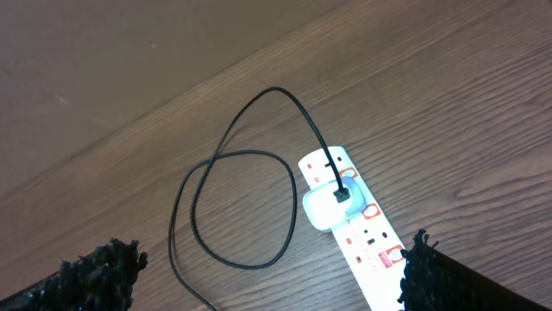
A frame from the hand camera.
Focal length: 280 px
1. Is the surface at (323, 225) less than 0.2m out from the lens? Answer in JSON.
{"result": false}
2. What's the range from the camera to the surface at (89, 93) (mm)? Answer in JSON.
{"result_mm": 492}
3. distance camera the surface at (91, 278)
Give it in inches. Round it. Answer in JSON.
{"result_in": 3}
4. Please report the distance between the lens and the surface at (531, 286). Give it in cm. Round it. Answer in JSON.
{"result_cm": 28}
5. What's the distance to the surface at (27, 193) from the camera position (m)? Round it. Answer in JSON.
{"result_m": 0.60}
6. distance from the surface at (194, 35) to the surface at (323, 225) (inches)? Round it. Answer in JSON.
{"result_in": 15}
